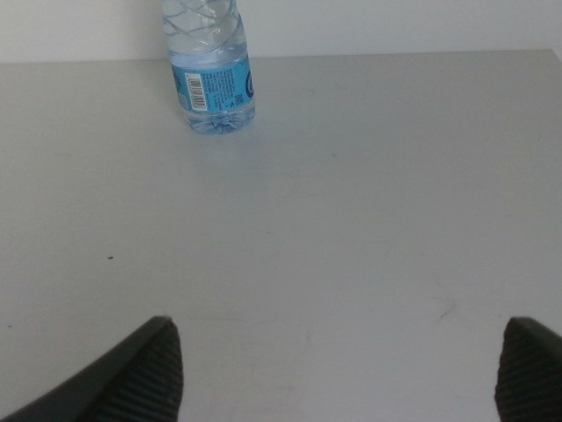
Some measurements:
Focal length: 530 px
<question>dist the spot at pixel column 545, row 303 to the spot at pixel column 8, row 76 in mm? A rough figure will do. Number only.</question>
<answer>593</answer>
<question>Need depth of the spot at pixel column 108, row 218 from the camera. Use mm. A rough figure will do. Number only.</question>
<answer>390</answer>
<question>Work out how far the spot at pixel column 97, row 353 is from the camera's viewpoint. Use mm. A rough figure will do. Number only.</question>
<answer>293</answer>
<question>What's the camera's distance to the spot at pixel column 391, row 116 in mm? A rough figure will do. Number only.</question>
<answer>476</answer>
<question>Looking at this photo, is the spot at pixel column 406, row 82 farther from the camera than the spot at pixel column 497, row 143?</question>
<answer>Yep</answer>
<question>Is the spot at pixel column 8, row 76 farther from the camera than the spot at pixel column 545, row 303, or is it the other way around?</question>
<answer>spot at pixel column 8, row 76</answer>
